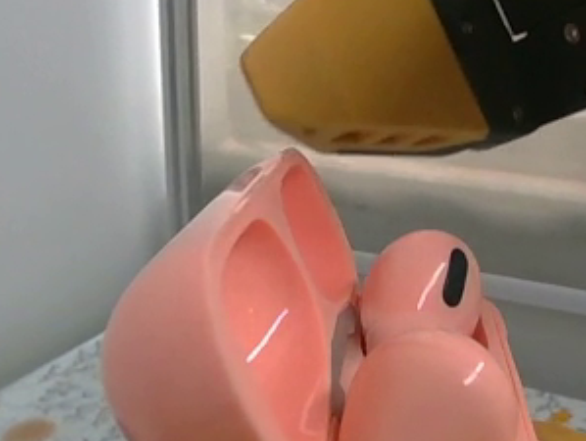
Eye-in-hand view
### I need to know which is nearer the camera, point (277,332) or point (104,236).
Point (277,332)

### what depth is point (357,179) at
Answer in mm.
Roughly 894mm

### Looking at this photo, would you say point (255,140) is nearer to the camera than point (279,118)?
No

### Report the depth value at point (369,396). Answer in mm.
Roughly 63mm

